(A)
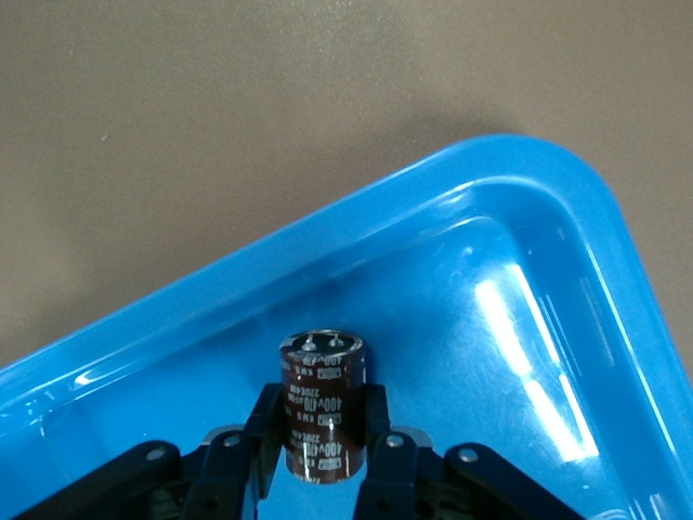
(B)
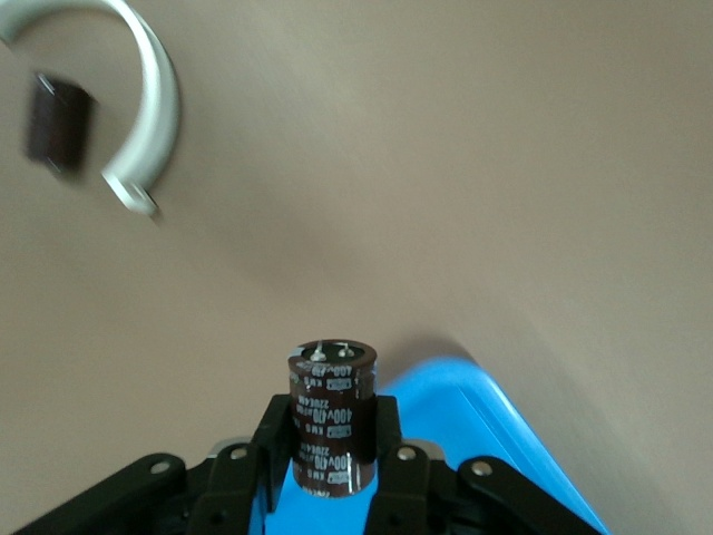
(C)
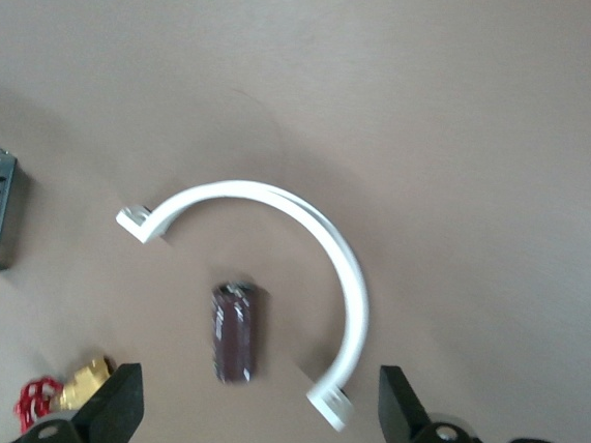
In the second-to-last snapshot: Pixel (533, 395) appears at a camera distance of 29.2 cm.
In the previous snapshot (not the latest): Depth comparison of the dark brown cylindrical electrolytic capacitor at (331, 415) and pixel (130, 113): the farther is pixel (130, 113).
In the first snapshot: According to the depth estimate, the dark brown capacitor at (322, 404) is 13.8 cm from the camera.
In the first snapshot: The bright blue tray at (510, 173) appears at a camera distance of 11.6 cm.
